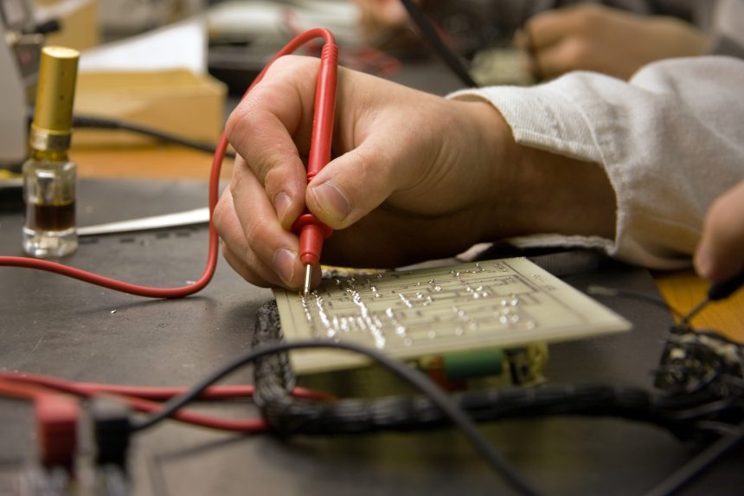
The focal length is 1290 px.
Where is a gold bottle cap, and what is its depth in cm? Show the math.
Location: (56, 91)
Edge pixels: (51, 135), (60, 47)
Span in pixels = √((60 − 51)² + (135 − 47)²) = 88 px
Real span ≈ 4.5 cm
Distance from the camera = focal length × real span / span in pixels = 1290 × 4.5 / 88 = 66.0 cm
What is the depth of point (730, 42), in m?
0.914
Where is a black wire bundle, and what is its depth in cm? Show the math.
Location: (429, 415)
Edge pixels: (256, 391), (702, 412)
Span in pixels = √((702 − 256)² + (412 − 391)²) = 446 px
Real span ≈ 16.3 cm
Distance from the camera = focal length × real span / span in pixels = 1290 × 16.3 / 446 = 47.1 cm
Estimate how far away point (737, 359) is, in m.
0.496
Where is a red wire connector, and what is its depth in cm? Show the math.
Location: (57, 429)
Edge pixels: (54, 394), (59, 466)
Span in pixels = √((59 − 54)² + (466 − 394)²) = 72 px
Real span ≈ 2.4 cm
Distance from the camera = focal length × real span / span in pixels = 1290 × 2.4 / 72 = 43.0 cm
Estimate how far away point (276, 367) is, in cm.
50.3
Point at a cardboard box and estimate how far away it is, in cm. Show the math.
Location: (150, 106)
Edge pixels: (74, 106), (223, 106)
Span in pixels = 223 − 74 = 149 px
Real span ≈ 11.6 cm
Distance from the camera = focal length × real span / span in pixels = 1290 × 11.6 / 149 = 100.4 cm
